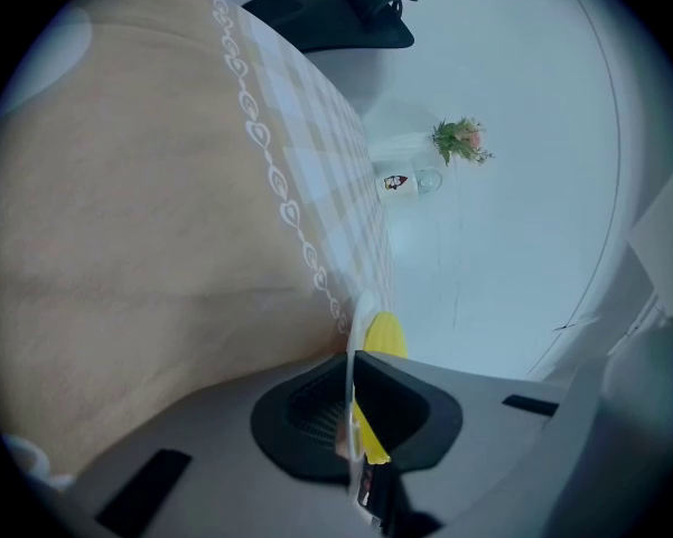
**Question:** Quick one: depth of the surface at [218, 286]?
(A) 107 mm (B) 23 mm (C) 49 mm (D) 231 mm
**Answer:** (C)

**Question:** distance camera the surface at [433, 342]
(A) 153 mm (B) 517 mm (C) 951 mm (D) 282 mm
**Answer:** (C)

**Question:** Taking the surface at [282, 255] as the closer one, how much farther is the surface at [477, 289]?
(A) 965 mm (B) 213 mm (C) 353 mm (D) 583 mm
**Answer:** (D)

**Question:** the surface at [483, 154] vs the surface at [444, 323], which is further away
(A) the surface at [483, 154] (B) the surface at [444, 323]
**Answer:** (B)

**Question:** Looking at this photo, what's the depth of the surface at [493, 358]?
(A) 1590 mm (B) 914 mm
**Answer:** (B)

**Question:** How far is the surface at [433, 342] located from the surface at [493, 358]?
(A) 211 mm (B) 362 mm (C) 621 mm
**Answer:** (C)

